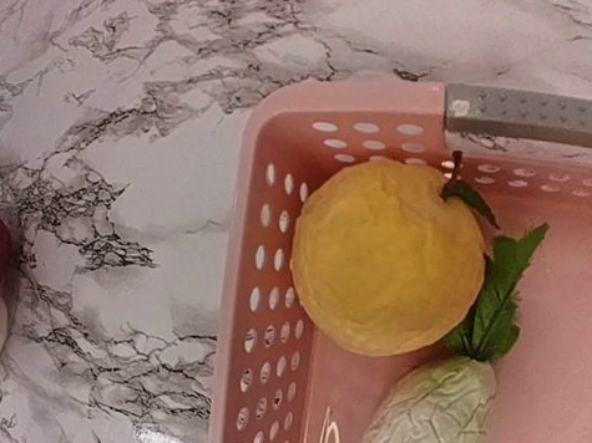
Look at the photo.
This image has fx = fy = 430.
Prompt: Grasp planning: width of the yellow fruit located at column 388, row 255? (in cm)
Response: 6.7 cm

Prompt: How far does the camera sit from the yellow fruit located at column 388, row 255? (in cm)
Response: 12.9 cm

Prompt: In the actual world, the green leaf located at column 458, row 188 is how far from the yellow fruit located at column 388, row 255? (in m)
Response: 0.043 m

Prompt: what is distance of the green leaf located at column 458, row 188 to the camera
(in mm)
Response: 144 mm

